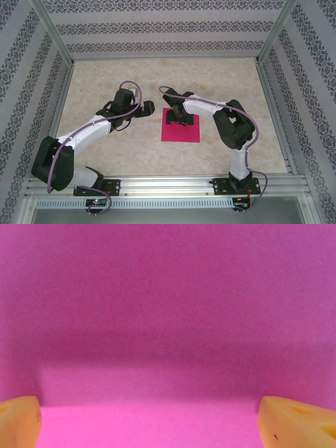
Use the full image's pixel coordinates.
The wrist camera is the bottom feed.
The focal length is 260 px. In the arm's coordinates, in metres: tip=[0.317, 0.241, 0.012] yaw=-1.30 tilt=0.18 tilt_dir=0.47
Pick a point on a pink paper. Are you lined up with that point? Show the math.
Pink paper: at (148, 280)
Spot straight below the gripper: (150, 403)
Offset right in the image ≈ 0.000 m
Offset up in the image ≈ 0.046 m
Image right, in the arm's axes = (cos(yaw), sin(yaw)) = (cos(-1.30), sin(-1.30)) = (0.267, -0.964)
Image up, in the arm's axes = (-sin(yaw), cos(yaw)) = (0.964, 0.267)
Move = offset right * image right + offset up * image up = 0.000 * (0.267, -0.964) + 0.046 * (0.964, 0.267) = (0.044, 0.012) m
New position = tip + move = (0.317, 0.241) + (0.044, 0.012) = (0.361, 0.253) m
Distance to move = sqrt(0.044^2 + 0.012^2) = 0.046 m
Lined up (within 0.02 m)? 0.046 >= 0.02, so no
